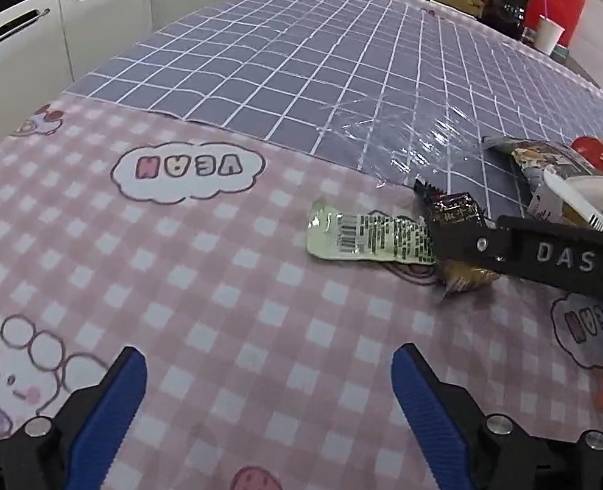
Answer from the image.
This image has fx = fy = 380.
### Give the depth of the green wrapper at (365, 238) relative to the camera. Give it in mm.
About 211 mm from the camera.

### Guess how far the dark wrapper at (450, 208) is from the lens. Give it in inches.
Roughly 8.3 in from the viewpoint.

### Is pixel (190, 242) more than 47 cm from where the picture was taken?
No.

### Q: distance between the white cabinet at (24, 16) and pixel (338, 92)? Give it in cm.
My estimate is 99.0 cm.

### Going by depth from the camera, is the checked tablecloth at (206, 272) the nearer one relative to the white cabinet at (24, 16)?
Yes.

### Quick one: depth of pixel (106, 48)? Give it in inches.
Roughly 41.9 in from the viewpoint.

